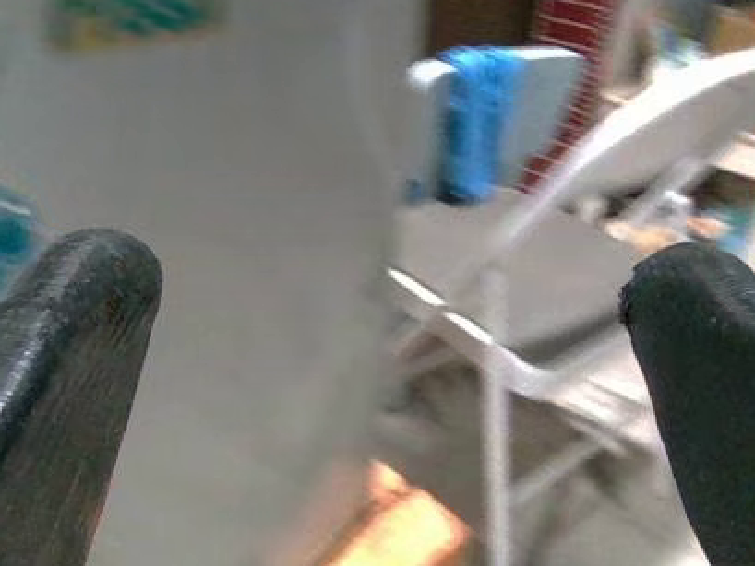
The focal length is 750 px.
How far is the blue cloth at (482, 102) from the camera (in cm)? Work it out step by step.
True span ≈ 21.2 cm
Edges: (482, 47), (482, 200)
Span in the image = 200 − 47 = 153 px
Distance from the camera = focal length × true span ÷ span in the image = 750 × 21.2 ÷ 153 = 103.9 cm
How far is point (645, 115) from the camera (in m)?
0.653
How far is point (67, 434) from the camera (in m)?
0.071
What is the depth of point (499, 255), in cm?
74.2
